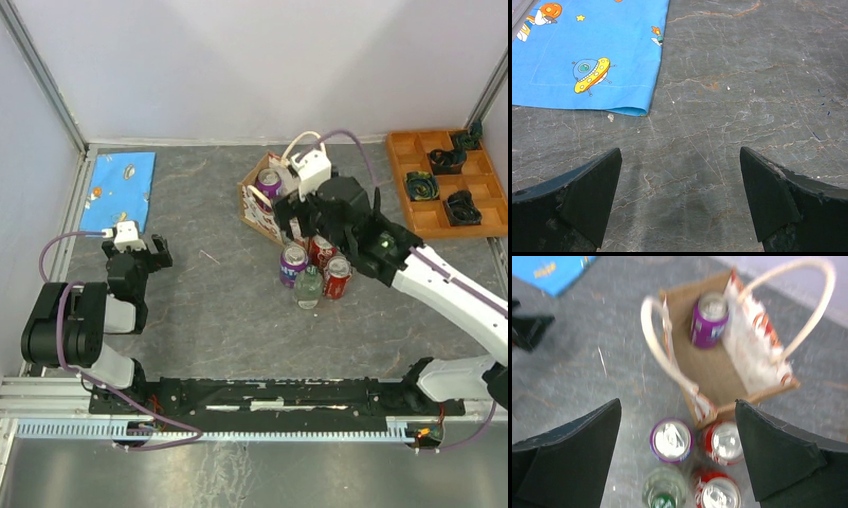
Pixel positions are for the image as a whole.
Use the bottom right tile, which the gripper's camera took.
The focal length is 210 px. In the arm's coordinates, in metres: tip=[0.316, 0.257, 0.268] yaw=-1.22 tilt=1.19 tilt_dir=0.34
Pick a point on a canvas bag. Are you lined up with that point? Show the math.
Canvas bag: at (714, 371)
Spot straight below the gripper: (673, 425)
Offset right in the image: about 0.089 m
Offset up in the image: about 0.126 m
Image right, in the arm's axes = (cos(yaw), sin(yaw)) = (cos(-1.22), sin(-1.22)) = (0.344, -0.939)
Image up, in the arm's axes = (-sin(yaw), cos(yaw)) = (0.939, 0.344)
Move = offset right * image right + offset up * image up = 0.089 * (0.344, -0.939) + 0.126 * (0.939, 0.344) = (0.149, -0.040) m
Target = tip + move = (0.316, 0.257) + (0.149, -0.040) = (0.465, 0.217) m
Length of the move = sqrt(0.149^2 + (-0.040)^2) = 0.154 m
Lined up (within 0.02 m)? 0.154 >= 0.02, so no
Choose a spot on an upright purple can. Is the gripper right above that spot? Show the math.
Upright purple can: at (710, 319)
Spot straight below the gripper: (673, 425)
Offset right in the image: about 0.061 m
Offset up in the image: about 0.178 m
Image right, in the arm's axes = (cos(yaw), sin(yaw)) = (cos(-1.22), sin(-1.22)) = (0.344, -0.939)
Image up, in the arm's axes = (-sin(yaw), cos(yaw)) = (0.939, 0.344)
Move = offset right * image right + offset up * image up = 0.061 * (0.344, -0.939) + 0.178 * (0.939, 0.344) = (0.188, 0.004) m
Target = tip + move = (0.316, 0.257) + (0.188, 0.004) = (0.504, 0.261) m
Length of the move = sqrt(0.188^2 + 0.004^2) = 0.188 m
Lined up (within 0.02 m)? 0.188 >= 0.02, so no
